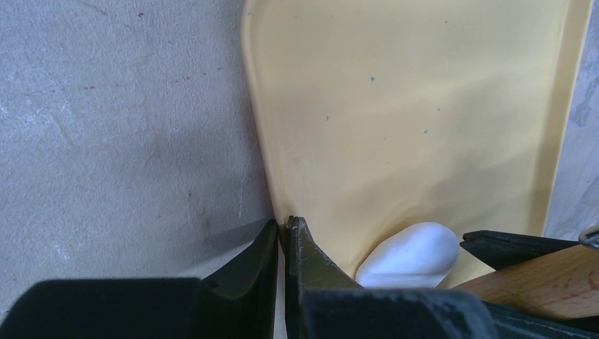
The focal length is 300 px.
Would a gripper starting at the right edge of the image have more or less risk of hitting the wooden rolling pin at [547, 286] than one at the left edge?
More.
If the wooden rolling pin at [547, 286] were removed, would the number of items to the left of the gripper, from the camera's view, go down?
No.
